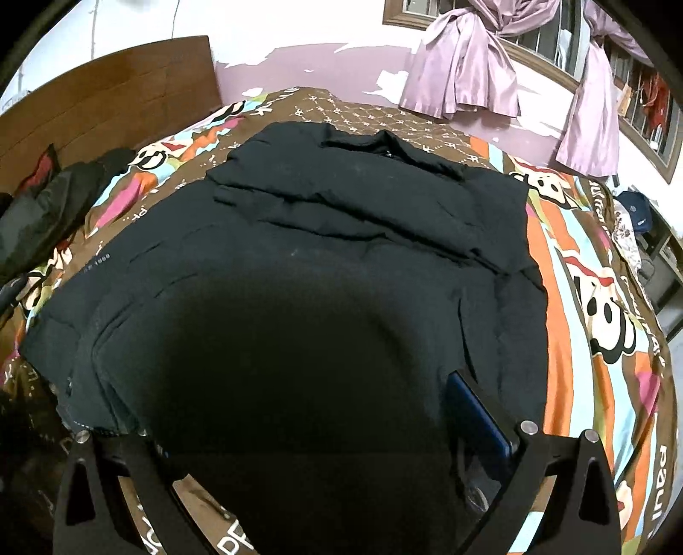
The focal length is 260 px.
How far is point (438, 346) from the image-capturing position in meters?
0.19

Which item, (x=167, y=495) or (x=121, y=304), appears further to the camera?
(x=121, y=304)

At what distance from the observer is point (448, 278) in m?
0.24

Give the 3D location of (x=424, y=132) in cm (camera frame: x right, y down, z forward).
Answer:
(29.2, -55.1, 71.2)

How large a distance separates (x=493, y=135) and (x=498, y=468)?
1269 millimetres

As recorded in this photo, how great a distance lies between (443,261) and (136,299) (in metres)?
0.31

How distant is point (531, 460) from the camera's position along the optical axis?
0.165 feet

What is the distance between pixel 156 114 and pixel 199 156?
670 mm

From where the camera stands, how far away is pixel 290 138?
38.1 centimetres

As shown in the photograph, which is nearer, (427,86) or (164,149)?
(164,149)

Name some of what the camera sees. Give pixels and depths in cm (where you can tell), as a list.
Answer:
- large black padded jacket [341, 238]: 28.0 cm
- wooden headboard [106, 98]

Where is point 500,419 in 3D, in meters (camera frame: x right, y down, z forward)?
(0.058, 0.042, 0.073)

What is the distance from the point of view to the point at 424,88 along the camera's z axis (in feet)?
2.50

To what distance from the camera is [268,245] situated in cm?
26.7

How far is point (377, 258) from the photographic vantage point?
254mm

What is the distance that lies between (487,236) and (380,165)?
160mm

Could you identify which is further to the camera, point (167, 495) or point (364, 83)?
point (364, 83)

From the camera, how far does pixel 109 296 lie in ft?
0.66
